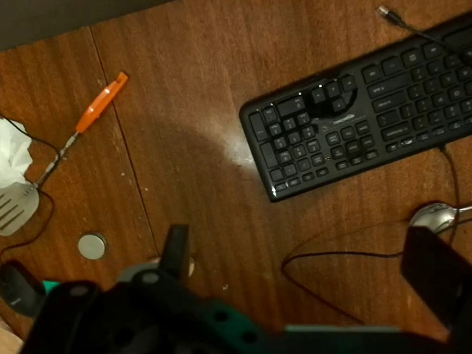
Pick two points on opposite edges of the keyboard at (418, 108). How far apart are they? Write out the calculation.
True size ≈ 13.8 cm
Opposite edges: (396, 43), (432, 147)
Size in pixels = √((432 − 396)² + (147 − 43)²) = 110 px
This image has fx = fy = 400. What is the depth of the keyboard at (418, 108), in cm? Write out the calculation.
Depth = focal length × true size ÷ size in pixels = 400 × 13.8 ÷ 110 = 50.2 cm
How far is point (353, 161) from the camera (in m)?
0.523
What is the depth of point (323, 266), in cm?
59.0
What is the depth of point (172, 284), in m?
0.112
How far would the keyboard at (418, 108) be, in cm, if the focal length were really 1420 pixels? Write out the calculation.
Depth = focal length × true size ÷ size in pixels = 1420 × 13.8 ÷ 110 = 178.1 cm
